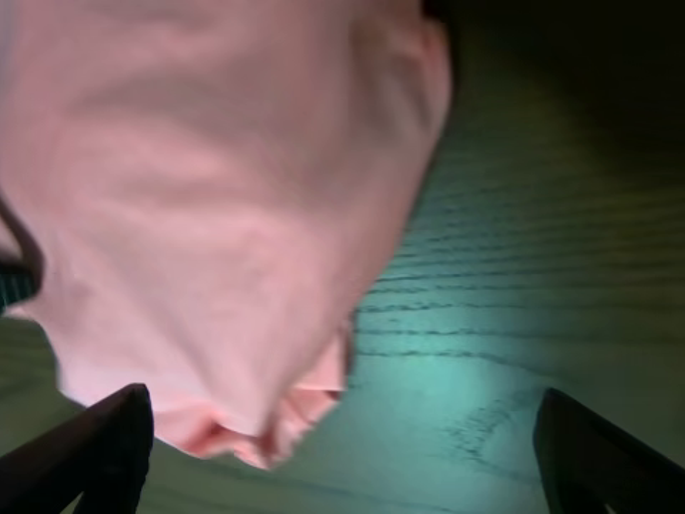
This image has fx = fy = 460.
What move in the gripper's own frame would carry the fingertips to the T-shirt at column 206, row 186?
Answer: 0.045 m to the left, 0.029 m up and 0.075 m forward.
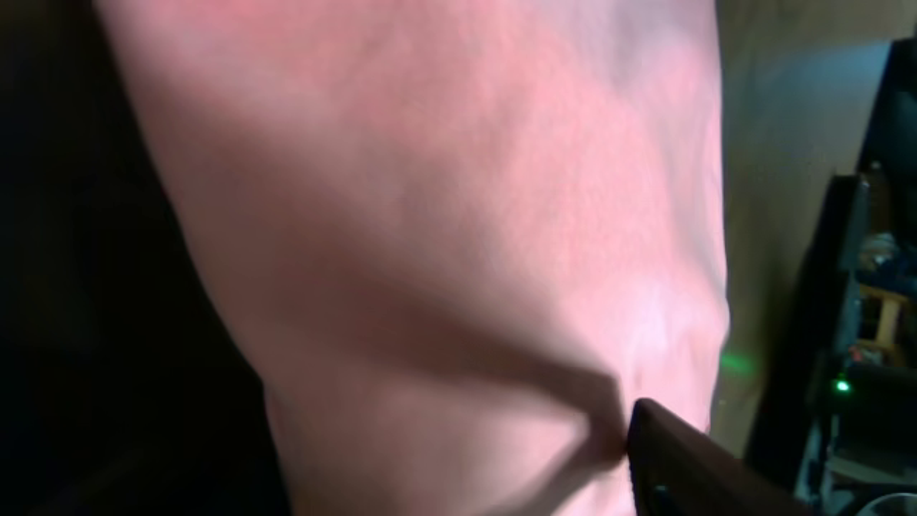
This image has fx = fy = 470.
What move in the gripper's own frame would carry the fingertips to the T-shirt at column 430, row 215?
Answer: 0.005 m to the left, 0.039 m up and 0.017 m forward.
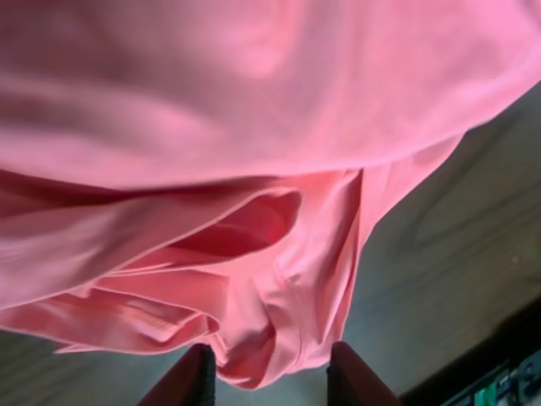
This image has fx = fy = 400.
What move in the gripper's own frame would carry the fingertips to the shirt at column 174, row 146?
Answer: 0.031 m to the left, 0.033 m up and 0.069 m forward.
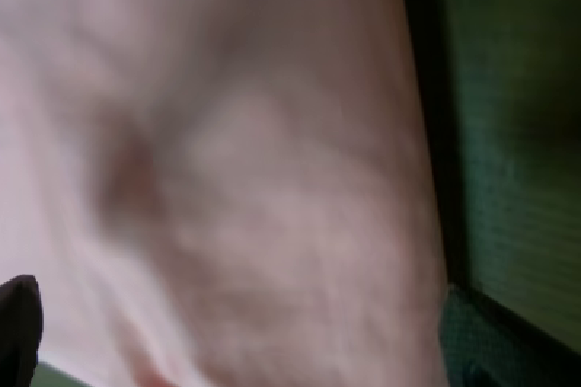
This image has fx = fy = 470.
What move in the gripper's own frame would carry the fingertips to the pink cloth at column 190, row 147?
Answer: 0.014 m to the left, 0.016 m up and 0.047 m forward.
